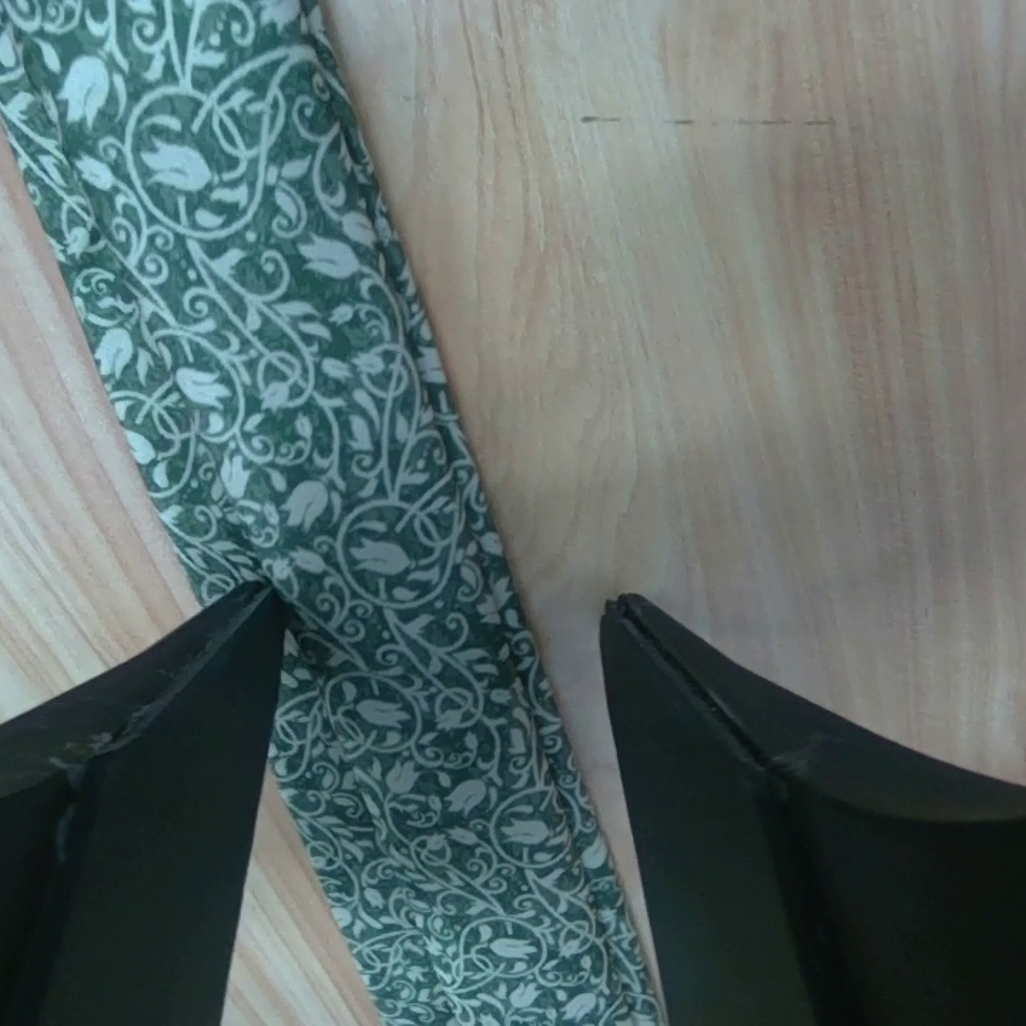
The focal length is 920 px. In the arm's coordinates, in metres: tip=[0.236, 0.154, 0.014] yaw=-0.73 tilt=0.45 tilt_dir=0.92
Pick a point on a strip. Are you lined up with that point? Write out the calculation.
Strip: at (168, 97)
Spot straight below the gripper: (442, 615)
Gap right in the image ≈ -0.034 m
Gap up in the image ≈ 0.078 m
Image right, in the arm's axes = (cos(yaw), sin(yaw)) = (cos(-0.73), sin(-0.73)) = (0.745, -0.667)
Image up, in the arm's axes = (-sin(yaw), cos(yaw)) = (0.667, 0.745)
Move = gap right × image right + gap up × image up = -0.034 × (0.745, -0.667) + 0.078 × (0.667, 0.745) = (0.027, 0.081) m
Target = tip + move = (0.236, 0.154) + (0.027, 0.081) = (0.263, 0.235) m
Distance to move = √(0.027² + 0.081²) = 0.085 m
Lined up (within 0.02 m)? 0.085 ≥ 0.02, so no
